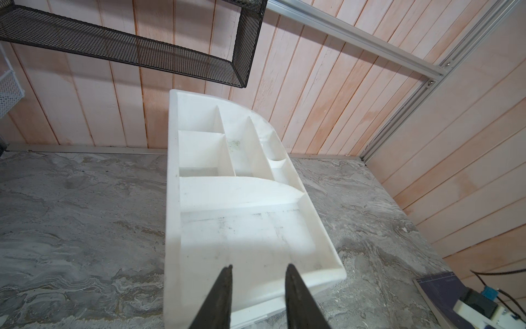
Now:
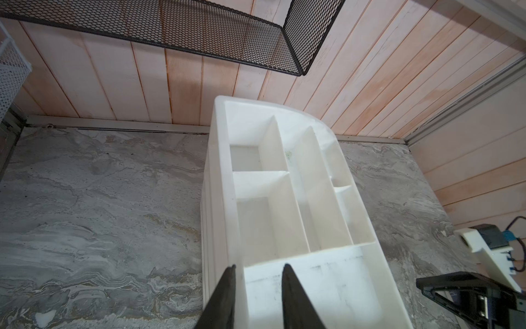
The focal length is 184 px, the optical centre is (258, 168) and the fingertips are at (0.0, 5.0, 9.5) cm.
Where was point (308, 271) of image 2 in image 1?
[250, 217]
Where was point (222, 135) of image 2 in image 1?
[172, 112]
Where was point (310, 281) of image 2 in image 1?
[251, 223]
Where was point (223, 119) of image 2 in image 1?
[175, 103]
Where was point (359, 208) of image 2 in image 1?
[292, 173]
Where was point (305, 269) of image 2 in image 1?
[247, 215]
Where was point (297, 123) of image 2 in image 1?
[238, 113]
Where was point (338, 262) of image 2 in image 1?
[277, 212]
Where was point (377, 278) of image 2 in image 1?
[311, 223]
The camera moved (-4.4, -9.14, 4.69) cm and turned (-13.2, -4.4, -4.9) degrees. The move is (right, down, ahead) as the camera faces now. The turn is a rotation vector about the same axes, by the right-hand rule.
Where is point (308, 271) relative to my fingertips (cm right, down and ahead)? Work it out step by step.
Match in image 1: (250, 217)
Lens distortion: small
With the camera's turn undone = (250, 217) rotated by (13.2, 4.4, 4.9) degrees = (262, 173)
Parallax in y = 173 − 271 = -98 px
Pixels from centre = 173 − 168 = 5 px
Depth = (focal length × move down − pixels from centre × move ahead) ÷ parallax = (184 × (-9.14) − 5 × 4.69) ÷ (-98) = (-1681.76 − 23.45) ÷ (-98) = -1705.21 ÷ (-98) = 17.4 cm
Right of the camera ≈ 4.7 cm
Down from the camera ≈ 9.2 cm
From the fingertips = (right, down, depth) − fingertips = (4.7, 9.2, 17.4) − (0.0, 5.0, 9.5) = (4.7, 4.2, 7.9) cm
If I closed now, would that point be between the fingertips? no
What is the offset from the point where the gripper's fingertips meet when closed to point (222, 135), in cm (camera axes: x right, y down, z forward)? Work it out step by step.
Match in image 1: (172, 112)
Lens distortion: small
With the camera's turn undone = (172, 112) rotated by (13.2, 4.4, 4.9) degrees = (188, 57)
Parallax in y = 57 − 135 = -78 px
Pixels from centre = 57 − 168 = -111 px
Depth = (focal length × move down − pixels from centre × move ahead) ÷ parallax = (184 × (-9.14) − (-111) × 4.69) ÷ (-78) = (-1681.76 − (-520.59)) ÷ (-78) = -1161.17 ÷ (-78) = 14.9 cm
Right of the camera ≈ -2.9 cm
Down from the camera ≈ -2.5 cm
From the fingertips = (right, down, depth) − fingertips = (-2.9, -2.5, 14.9) − (0.0, 5.0, 9.5) = (-2.9, -7.5, 5.4) cm
If I closed now, would that point be between the fingertips? no
